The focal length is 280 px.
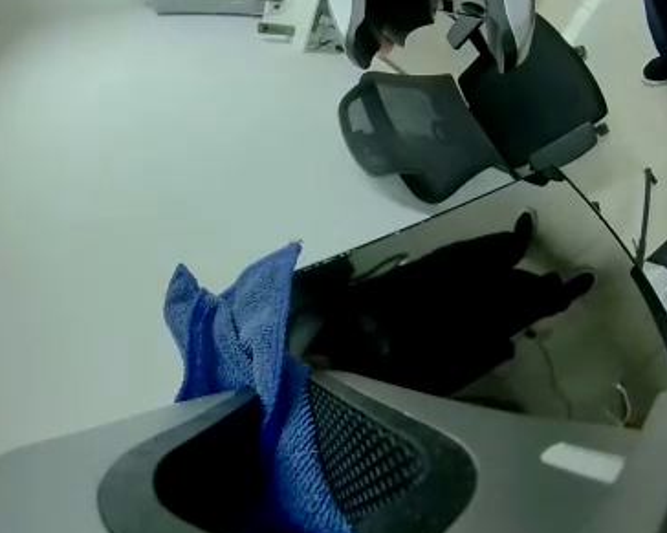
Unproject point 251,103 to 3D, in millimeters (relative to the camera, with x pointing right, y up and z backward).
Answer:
(-288, 611, -897)

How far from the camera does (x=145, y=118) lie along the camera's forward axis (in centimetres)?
68.5

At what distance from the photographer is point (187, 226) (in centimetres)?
58.0

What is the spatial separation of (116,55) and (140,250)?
3.602 feet

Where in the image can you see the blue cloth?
(237, 321)

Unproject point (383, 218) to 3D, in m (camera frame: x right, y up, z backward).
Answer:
(0.153, 0.142, -0.834)

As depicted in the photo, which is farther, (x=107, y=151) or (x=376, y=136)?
(x=376, y=136)

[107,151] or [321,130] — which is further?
[321,130]

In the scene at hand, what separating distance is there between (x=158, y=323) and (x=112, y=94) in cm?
88.3

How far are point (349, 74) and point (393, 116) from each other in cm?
72.4

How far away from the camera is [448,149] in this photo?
935 millimetres

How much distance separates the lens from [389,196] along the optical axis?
2.934 feet

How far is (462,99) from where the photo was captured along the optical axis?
1.071 metres

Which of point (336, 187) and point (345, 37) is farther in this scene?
point (336, 187)

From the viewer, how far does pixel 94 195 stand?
51.2 cm

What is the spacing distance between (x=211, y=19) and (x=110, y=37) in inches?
26.85

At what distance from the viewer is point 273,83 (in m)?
1.023

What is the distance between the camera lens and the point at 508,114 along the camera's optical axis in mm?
990
